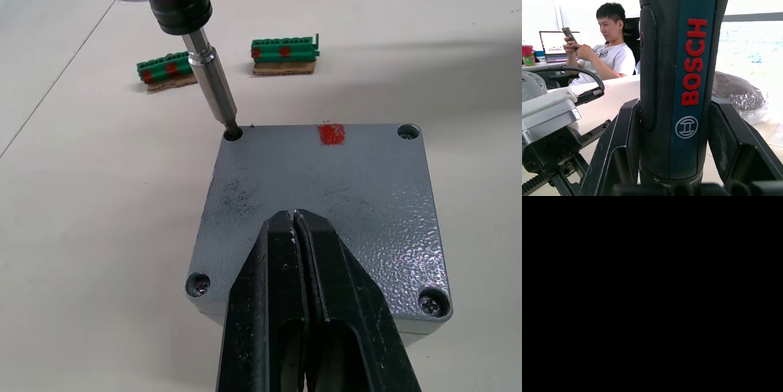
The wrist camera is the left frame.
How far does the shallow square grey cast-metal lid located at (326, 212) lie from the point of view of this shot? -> Approx. 10.5 centimetres
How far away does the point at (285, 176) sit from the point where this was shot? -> Approx. 11.6 centimetres
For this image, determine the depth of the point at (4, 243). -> Approx. 18.7 centimetres
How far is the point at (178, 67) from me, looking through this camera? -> Approx. 24.1 centimetres
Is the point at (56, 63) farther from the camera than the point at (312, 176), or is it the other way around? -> The point at (56, 63)
